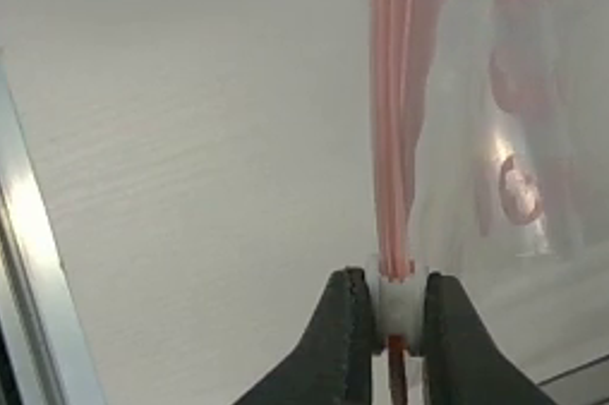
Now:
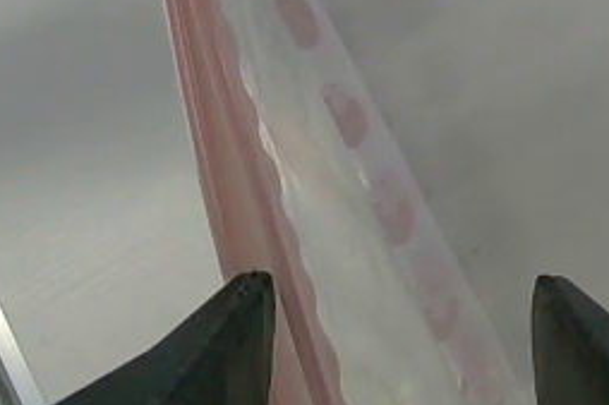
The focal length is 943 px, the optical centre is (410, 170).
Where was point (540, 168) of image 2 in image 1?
[595, 50]
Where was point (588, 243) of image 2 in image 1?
out of view
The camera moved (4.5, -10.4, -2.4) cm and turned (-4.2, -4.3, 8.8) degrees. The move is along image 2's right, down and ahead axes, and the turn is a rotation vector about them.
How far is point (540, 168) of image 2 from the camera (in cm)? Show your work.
Same point in image 1: (595, 50)
Lens distortion: small
Without the rotation = (595, 50) rotated by (4.2, 4.3, -8.8) degrees = (646, -57)
Shift in y = -57 - 168 = -225 px
Pixels from centre = -57 - 170 = -227 px
Depth = (focal length * move down - pixels from centre * move ahead) / shift = (943 * (-10.4) - (-227) * (-2.4)) / (-225) = (-9807.2 - 544.8) / (-225) = -10352 / (-225) = 46.0 cm
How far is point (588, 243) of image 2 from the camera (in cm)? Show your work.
Same point in image 1: out of view, so can't triangulate
Depth by eye ≈ 45.0 cm
